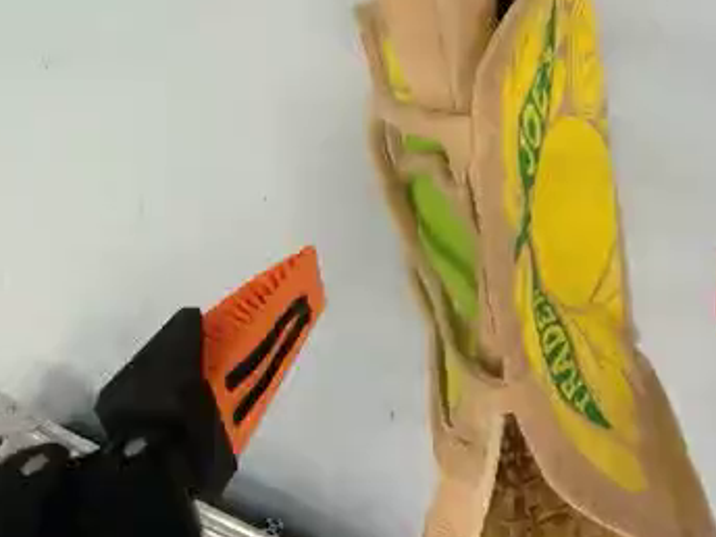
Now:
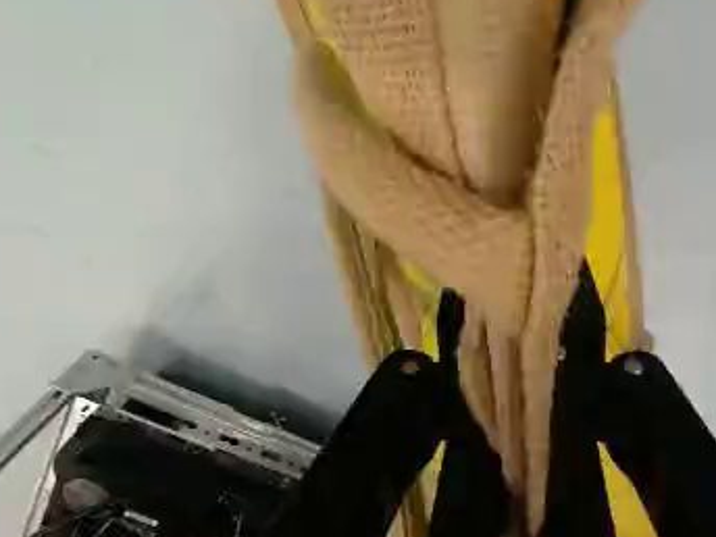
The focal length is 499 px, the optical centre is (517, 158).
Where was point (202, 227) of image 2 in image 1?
[139, 258]
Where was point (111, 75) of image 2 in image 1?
[63, 82]
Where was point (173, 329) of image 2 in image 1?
[88, 372]
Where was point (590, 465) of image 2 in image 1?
on the gripper
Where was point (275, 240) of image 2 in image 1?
[220, 278]
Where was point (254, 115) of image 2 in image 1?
[217, 139]
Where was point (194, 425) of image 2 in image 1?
hidden
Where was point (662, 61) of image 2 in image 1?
[651, 120]
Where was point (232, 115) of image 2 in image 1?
[191, 136]
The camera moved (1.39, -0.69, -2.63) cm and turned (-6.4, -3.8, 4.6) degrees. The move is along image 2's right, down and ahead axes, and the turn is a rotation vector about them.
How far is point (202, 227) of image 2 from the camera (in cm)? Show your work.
Match in image 1: (139, 258)
Lens distortion: small
Without the rotation = (139, 258) rotated by (6.4, 3.8, -4.6) degrees = (201, 225)
Disparity in y = 225 - 227 = -2 px, too small to triangulate
Depth by eye: about 58.2 cm
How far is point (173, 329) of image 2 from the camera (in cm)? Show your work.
Match in image 1: (88, 372)
Lens distortion: small
Without the rotation = (88, 372) rotated by (6.4, 3.8, -4.6) degrees = (173, 329)
Disparity in x = 173 - 173 = 0 px, too small to triangulate
Depth by eye: about 62.2 cm
